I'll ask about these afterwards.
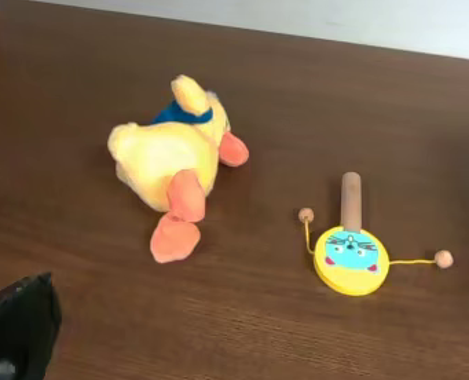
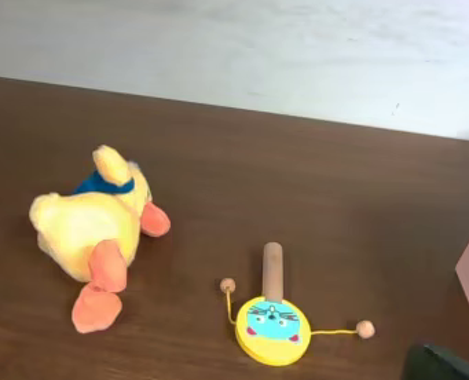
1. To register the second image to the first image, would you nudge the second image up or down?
up
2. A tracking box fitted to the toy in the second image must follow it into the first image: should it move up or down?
up
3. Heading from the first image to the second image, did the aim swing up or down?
up
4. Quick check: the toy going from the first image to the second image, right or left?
left
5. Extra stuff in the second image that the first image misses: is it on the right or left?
right
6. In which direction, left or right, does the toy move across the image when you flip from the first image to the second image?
left
